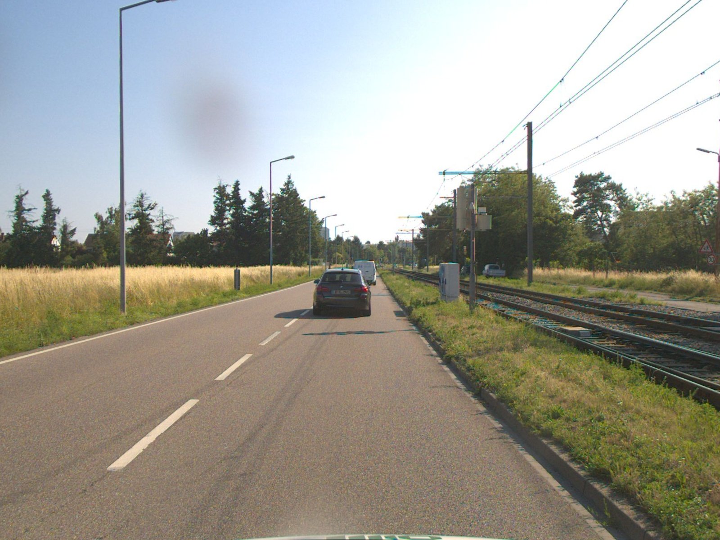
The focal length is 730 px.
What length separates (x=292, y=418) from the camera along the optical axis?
7.47m

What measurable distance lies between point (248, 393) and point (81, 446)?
9.55ft

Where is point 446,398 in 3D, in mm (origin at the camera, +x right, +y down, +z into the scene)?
(1042, 1481, 8840)

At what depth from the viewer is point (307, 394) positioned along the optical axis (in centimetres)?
892

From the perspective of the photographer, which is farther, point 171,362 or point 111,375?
point 171,362

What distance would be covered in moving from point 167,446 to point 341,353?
281 inches

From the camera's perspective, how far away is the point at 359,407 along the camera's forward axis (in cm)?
823

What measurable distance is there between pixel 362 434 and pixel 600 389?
2.60 metres

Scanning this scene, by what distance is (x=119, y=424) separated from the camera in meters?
7.10

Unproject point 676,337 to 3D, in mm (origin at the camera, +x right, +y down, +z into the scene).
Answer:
(7238, 1464, 16788)

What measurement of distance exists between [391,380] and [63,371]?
4761 millimetres

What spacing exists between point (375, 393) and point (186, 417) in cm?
261

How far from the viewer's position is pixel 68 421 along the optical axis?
23.7 ft

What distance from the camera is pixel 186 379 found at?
998 centimetres

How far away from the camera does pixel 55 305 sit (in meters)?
18.2

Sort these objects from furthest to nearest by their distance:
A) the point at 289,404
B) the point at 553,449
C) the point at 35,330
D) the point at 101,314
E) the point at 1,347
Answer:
the point at 101,314 > the point at 35,330 > the point at 1,347 > the point at 289,404 > the point at 553,449

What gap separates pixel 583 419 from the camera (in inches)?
254

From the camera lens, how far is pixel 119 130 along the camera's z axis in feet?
66.0

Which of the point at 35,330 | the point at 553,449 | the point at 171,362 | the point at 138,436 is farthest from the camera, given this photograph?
the point at 35,330

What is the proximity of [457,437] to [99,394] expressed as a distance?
14.9ft

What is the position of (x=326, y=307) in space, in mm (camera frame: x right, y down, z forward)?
(-997, 1085, 21919)

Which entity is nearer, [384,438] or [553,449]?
[553,449]

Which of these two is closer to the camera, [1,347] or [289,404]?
[289,404]
